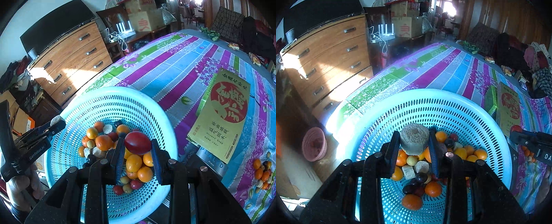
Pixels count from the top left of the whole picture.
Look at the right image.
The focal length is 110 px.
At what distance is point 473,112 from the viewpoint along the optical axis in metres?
0.243

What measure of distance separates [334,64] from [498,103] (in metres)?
1.080

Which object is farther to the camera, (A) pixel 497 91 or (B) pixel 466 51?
(B) pixel 466 51

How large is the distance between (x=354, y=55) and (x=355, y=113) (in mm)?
779

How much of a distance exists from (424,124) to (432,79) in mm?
257

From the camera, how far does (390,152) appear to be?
0.264ft

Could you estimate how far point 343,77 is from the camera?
79.4 cm

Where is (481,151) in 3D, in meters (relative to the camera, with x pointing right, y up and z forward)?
(0.173, -0.107, 0.210)

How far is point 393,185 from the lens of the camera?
19.7 cm

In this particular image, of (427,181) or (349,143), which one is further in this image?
(427,181)

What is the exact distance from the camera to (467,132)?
0.885 ft

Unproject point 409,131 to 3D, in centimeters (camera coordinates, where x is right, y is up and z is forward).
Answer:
(-0.4, -2.3, 10.9)

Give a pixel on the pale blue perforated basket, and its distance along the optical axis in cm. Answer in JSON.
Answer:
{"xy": [448, 96], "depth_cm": 25.3}

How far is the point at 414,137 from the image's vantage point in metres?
0.105

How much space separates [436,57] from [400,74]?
337 mm

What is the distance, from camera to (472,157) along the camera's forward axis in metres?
0.200

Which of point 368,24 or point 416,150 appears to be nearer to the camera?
point 416,150

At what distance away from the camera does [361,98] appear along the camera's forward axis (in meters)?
0.345
